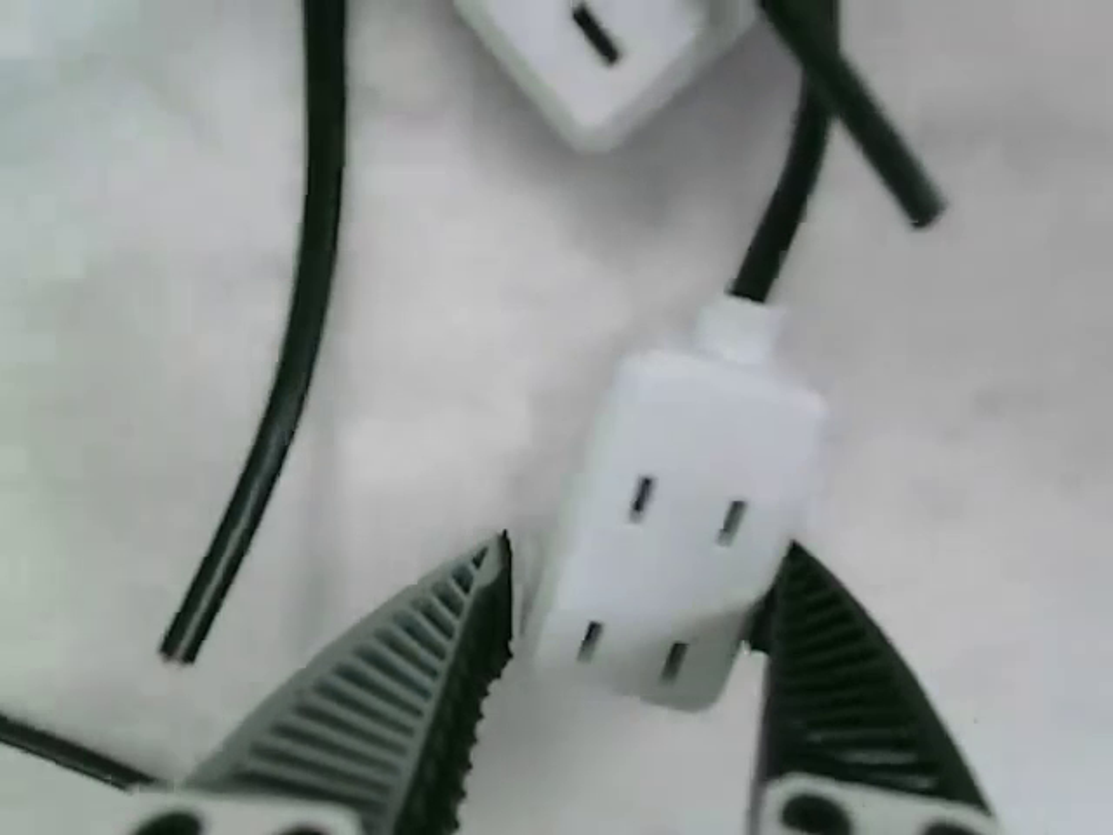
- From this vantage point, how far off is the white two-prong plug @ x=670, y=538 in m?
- It's 0.103 meters away.
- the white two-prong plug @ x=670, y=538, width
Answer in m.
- Just about 0.029 meters.
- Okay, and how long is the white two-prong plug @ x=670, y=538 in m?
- Somewhere around 0.056 meters.
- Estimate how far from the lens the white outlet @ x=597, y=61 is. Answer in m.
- The white outlet @ x=597, y=61 sits about 0.081 meters away.
